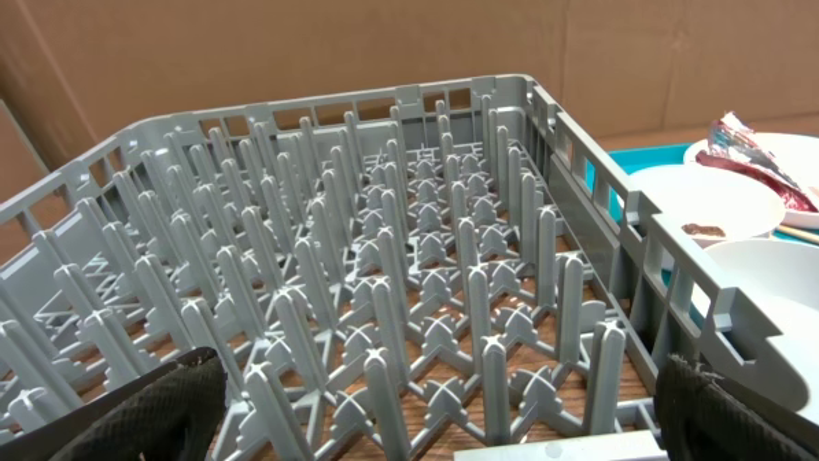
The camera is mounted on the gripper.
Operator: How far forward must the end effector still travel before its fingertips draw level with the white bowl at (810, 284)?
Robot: The white bowl at (810, 284) is 17.6 centimeters ahead.
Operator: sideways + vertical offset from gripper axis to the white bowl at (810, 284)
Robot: You'd move 24.9 centimeters to the right and 10.0 centimeters down.
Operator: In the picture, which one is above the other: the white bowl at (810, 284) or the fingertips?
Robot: In the picture, the white bowl at (810, 284) is above the fingertips.
